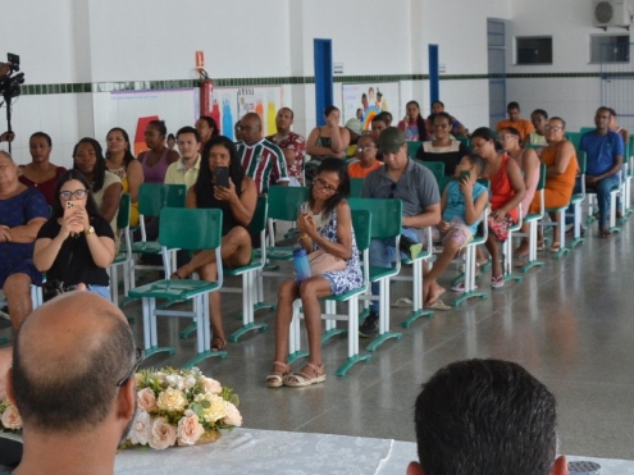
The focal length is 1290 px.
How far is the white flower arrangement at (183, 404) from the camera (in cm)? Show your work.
Endpoints: (131, 420), (242, 420)
Physical size ~ 29.1 cm
Apparent size = 242 - 131 = 111 px
Depth = focal length * physical size / apparent size = 1290 * 29.1 / 111 = 338.2 cm
